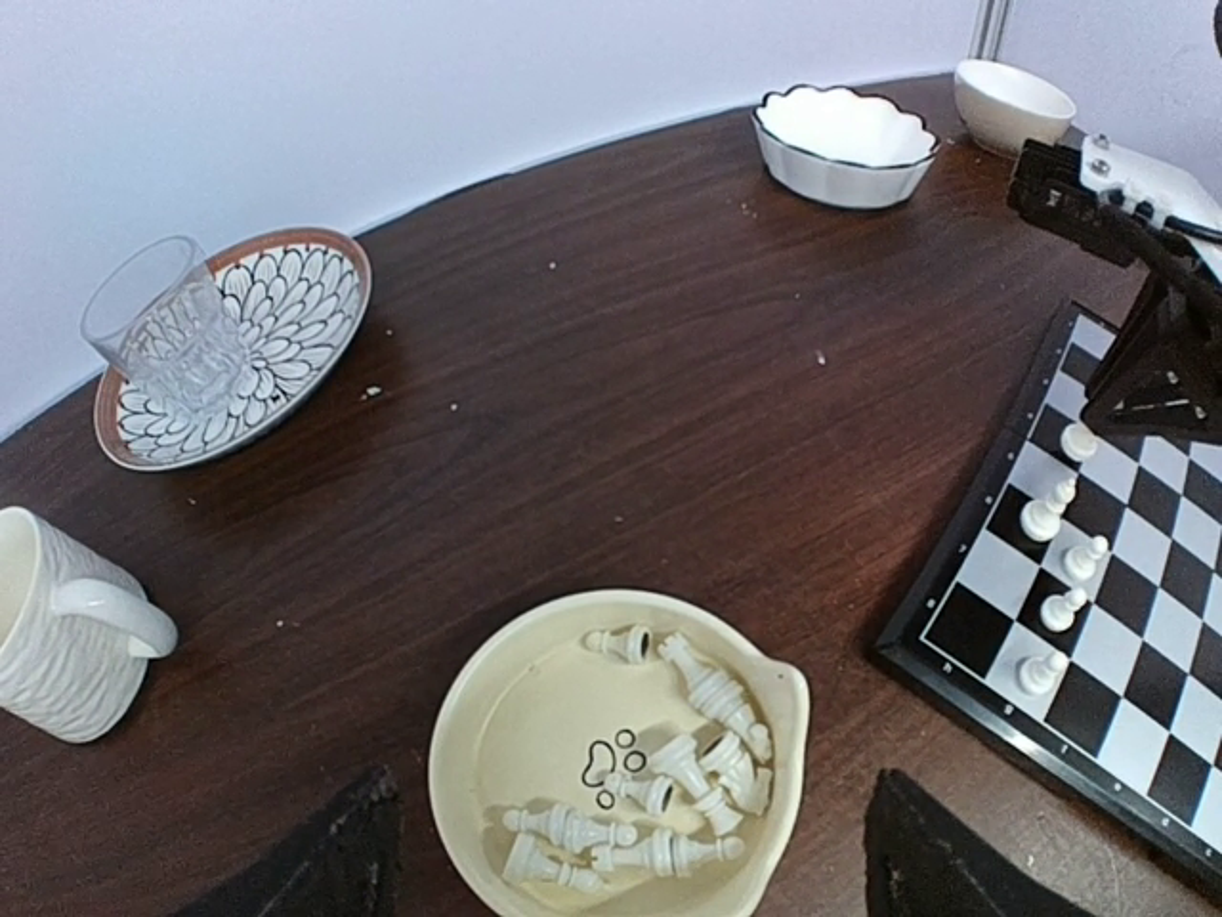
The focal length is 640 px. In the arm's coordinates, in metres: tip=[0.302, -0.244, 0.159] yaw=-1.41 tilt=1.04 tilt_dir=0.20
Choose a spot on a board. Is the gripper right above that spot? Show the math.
Board: pixel (1127, 730)
Spot straight below the gripper: (654, 845)
Gap right in the picture ≈ 0.200 m
Gap up in the picture ≈ 0.020 m
Picture right, in the arm's axes = (cos(yaw), sin(yaw)) = (cos(-1.41), sin(-1.41)) = (0.160, -0.987)
Picture up, in the arm's axes = (-sin(yaw), cos(yaw)) = (0.987, 0.160)
Move = gap right × picture right + gap up × picture up = 0.200 × (0.160, -0.987) + 0.020 × (0.987, 0.160) = (0.052, -0.194) m
New position = tip + move = (0.302, -0.244) + (0.052, -0.194) = (0.354, -0.438) m
Length of the move = √(0.052² + (-0.194)²) = 0.201 m
Lined up (within 0.02 m)? 0.201 ≥ 0.02, so no
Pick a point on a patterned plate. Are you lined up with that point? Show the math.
Patterned plate: pixel (294, 285)
Spot straight below the gripper: (654, 845)
Gap right in the picture ≈ -0.244 m
Gap up in the picture ≈ 0.322 m
Picture right, in the arm's axes = (cos(yaw), sin(yaw)) = (cos(-1.41), sin(-1.41)) = (0.160, -0.987)
Picture up, in the arm's axes = (-sin(yaw), cos(yaw)) = (0.987, 0.160)
Move = gap right × picture right + gap up × picture up = -0.244 × (0.160, -0.987) + 0.322 × (0.987, 0.160) = (0.279, 0.292) m
New position = tip + move = (0.302, -0.244) + (0.279, 0.292) = (0.581, 0.048) m
Length of the move = √(0.279² + 0.292²) = 0.404 m
Lined up (within 0.02 m)? 0.404 ≥ 0.02, so no
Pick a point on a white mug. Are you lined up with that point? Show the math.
White mug: pixel (83, 635)
Spot straight below the gripper: (654, 845)
Gap right in the picture ≈ -0.257 m
Gap up in the picture ≈ 0.053 m
Picture right, in the arm's axes = (cos(yaw), sin(yaw)) = (cos(-1.41), sin(-1.41)) = (0.160, -0.987)
Picture up, in the arm's axes = (-sin(yaw), cos(yaw)) = (0.987, 0.160)
Move = gap right × picture right + gap up × picture up = -0.257 × (0.160, -0.987) + 0.053 × (0.987, 0.160) = (0.011, 0.262) m
New position = tip + move = (0.302, -0.244) + (0.011, 0.262) = (0.313, 0.018) m
Length of the move = √(0.011² + 0.262²) = 0.262 m
Lined up (within 0.02 m)? 0.262 ≥ 0.02, so no
